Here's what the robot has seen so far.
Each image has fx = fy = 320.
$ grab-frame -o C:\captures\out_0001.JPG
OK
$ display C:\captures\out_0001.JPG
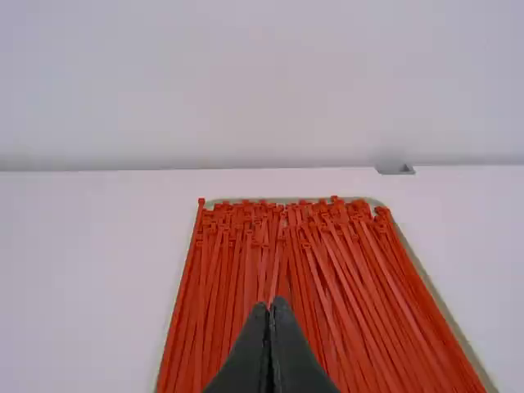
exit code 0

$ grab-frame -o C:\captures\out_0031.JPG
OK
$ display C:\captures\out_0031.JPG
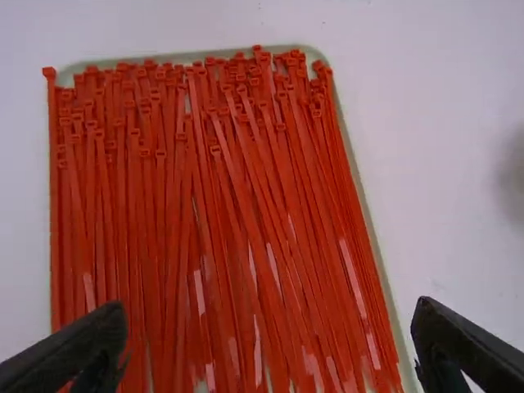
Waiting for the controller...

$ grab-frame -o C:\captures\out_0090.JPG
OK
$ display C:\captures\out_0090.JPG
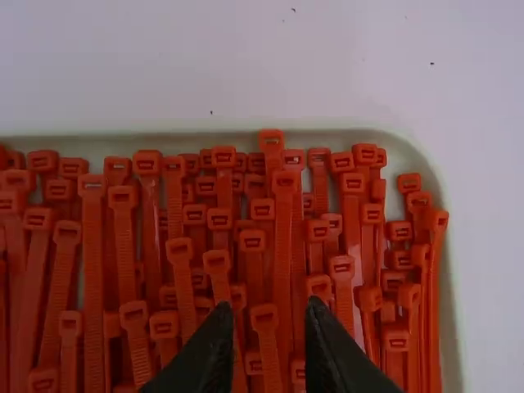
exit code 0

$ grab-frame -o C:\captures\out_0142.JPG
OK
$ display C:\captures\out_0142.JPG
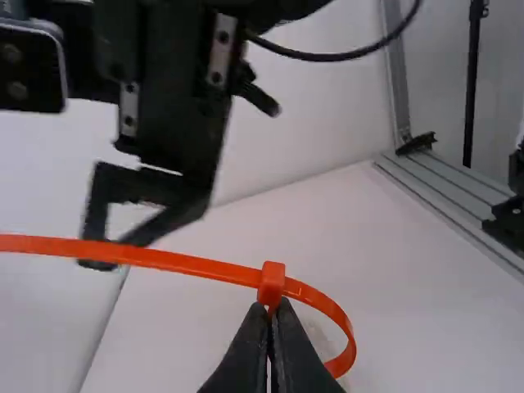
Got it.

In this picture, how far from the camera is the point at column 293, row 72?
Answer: 80.5 cm
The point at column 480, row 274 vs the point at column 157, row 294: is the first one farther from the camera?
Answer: no
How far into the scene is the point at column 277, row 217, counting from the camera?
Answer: 78.8 cm
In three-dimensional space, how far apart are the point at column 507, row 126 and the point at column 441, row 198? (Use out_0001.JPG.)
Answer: 22.7 cm
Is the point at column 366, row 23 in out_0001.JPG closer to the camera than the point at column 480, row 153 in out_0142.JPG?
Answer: yes
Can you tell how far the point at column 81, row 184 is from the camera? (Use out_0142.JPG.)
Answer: 71.5 cm
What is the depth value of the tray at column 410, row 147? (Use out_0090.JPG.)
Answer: 13.6 cm
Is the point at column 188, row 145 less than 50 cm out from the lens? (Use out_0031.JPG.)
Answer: yes
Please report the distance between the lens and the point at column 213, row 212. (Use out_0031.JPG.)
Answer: 26.5 cm
